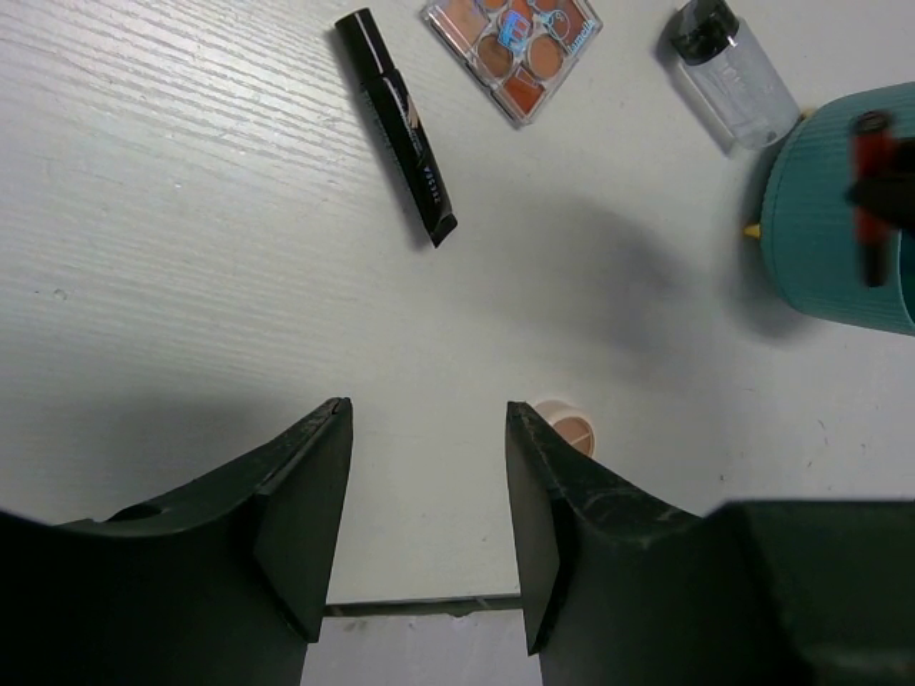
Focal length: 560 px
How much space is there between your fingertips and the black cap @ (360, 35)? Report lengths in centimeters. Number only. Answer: 15.9
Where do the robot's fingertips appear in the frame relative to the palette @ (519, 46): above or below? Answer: Below.
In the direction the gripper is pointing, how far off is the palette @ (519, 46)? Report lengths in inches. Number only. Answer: 7.7
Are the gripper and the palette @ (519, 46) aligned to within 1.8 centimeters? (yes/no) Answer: No.
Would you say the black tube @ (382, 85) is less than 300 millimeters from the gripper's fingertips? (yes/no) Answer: Yes.
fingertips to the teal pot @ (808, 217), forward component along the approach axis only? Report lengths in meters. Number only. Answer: 0.189
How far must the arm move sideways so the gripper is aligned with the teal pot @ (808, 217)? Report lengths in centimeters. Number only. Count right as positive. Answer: 21.9
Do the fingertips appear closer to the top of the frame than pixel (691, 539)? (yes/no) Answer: Yes.
